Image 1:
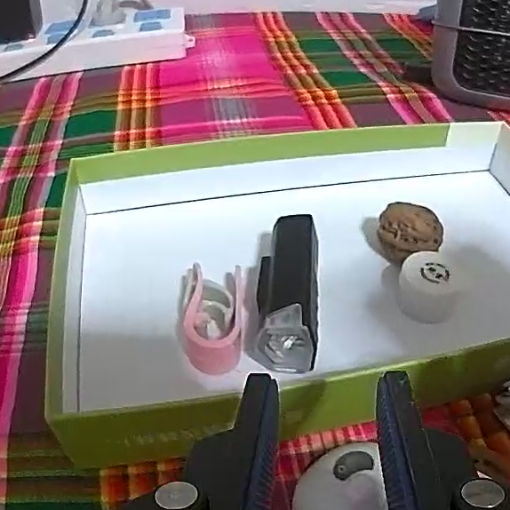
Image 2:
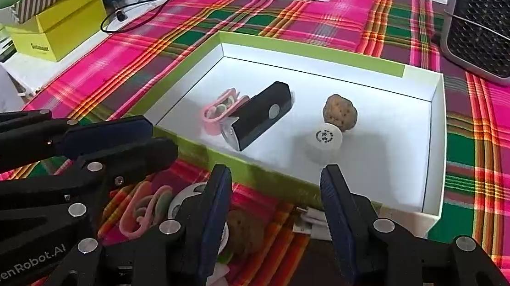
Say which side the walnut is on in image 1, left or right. right
